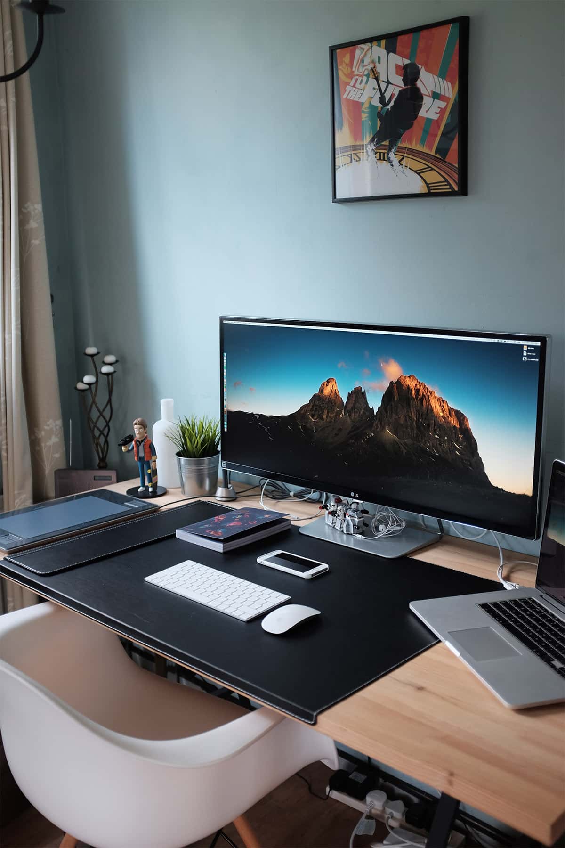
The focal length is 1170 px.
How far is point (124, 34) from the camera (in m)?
2.945
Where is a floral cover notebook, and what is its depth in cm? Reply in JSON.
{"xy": [234, 528], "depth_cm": 243.5}
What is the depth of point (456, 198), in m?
2.344
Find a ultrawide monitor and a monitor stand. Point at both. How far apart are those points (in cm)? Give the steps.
Ultrawide monitor: at (388, 416), depth ≈ 236.4 cm
Monitor stand: at (376, 545), depth ≈ 237.8 cm
Gap across the image ≈ 26.3 cm
Depth gap = 237.8 - 236.4 = 1.4 cm
Distance = √(gap across the image² + depth gap²) = √(26.3² + 1.4²) = 26.3 cm
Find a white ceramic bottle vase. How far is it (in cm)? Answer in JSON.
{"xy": [165, 447], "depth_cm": 282.7}
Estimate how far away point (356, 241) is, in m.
2.528
